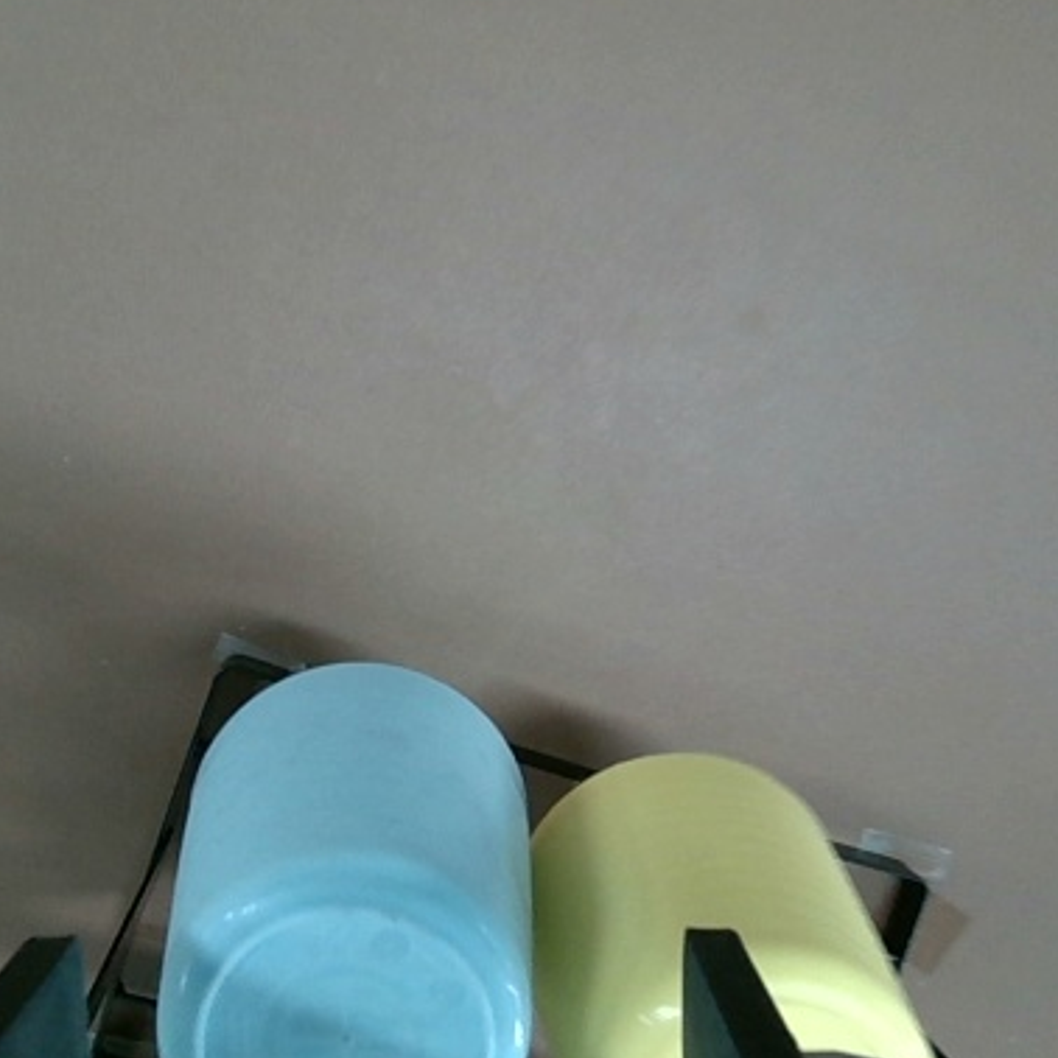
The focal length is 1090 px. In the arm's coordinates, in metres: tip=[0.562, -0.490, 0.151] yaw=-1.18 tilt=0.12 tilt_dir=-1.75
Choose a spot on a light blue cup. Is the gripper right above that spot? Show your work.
Light blue cup: pixel (345, 969)
Where the gripper would land: (388, 959)
Offset right in the image: about -0.007 m
Offset up in the image: about 0.000 m
Image right, in the arm's axes = (cos(yaw), sin(yaw)) = (cos(-1.18), sin(-1.18)) = (0.381, -0.925)
Image up, in the arm's axes = (-sin(yaw), cos(yaw)) = (0.925, 0.381)
Move = offset right * image right + offset up * image up = -0.007 * (0.381, -0.925) + 0.000 * (0.925, 0.381) = (-0.003, 0.006) m
Goal = tip + move = (0.562, -0.490) + (-0.003, 0.006) = (0.559, -0.484) m
Distance to move = sqrt((-0.003)^2 + 0.006^2) = 0.007 m
Lined up (within 0.02 m)? 0.007 < 0.02, so yes
